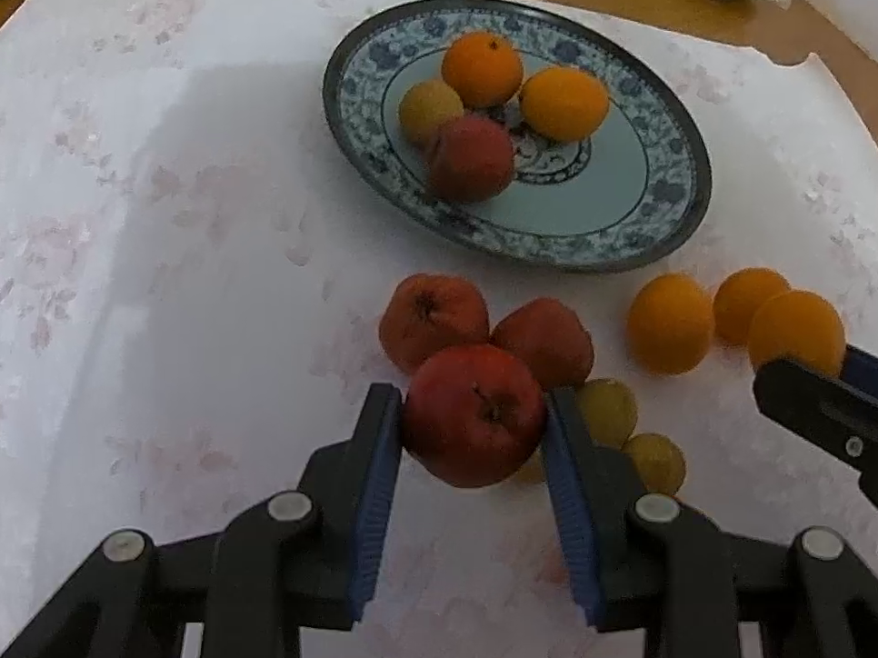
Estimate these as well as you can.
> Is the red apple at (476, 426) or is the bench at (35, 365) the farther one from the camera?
The bench
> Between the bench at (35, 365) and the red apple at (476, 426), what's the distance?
144 mm
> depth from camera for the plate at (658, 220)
221 mm
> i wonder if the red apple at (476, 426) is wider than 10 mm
Yes
